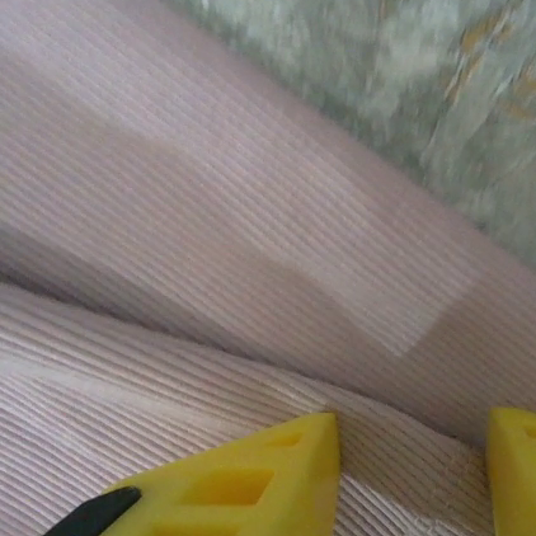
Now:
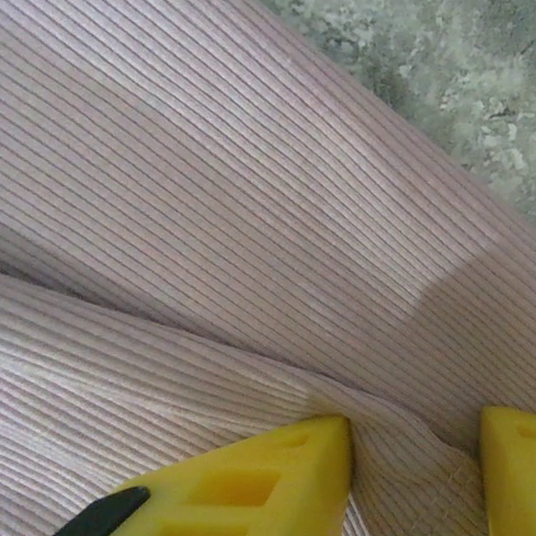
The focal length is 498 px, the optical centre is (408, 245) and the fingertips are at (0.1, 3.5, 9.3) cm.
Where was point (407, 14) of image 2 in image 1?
[396, 158]
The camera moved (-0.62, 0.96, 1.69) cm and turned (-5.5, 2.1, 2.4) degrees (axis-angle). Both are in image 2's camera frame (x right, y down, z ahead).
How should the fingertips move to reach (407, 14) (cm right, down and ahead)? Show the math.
Same point in image 1: (396, 158)
Lens distortion: small
Corrected for the turn = (396, 158) rotated by (5.5, -2.1, -2.4) degrees = (373, 109)
Shift in y = 109 - 14 = 95 px
Pixels from centre = 109 - 245 = -136 px
Depth = (focal length * move down - pixels from centre * move ahead) / shift = (498 * 0.96 - (-136) * 1.69) / 95 = (478.08 - (-229.84)) / 95 = 707.92 / 95 = 7.5 cm
Right of the camera = (x - centre x) * depth / focal length = (407 - 408) * 7.5 / 498 = 0.0 cm
Down from the camera = (y - centre y) * depth / focal length = (14 - 245) * 7.5 / 498 = -3.5 cm
From the fingertips = (right, down, depth) - fingertips = (0.0, -3.5, 7.5) - (0.1, 3.5, 9.3) = (-0.1, -7.0, -1.8) cm
Would closing now pinch that exact spot? no
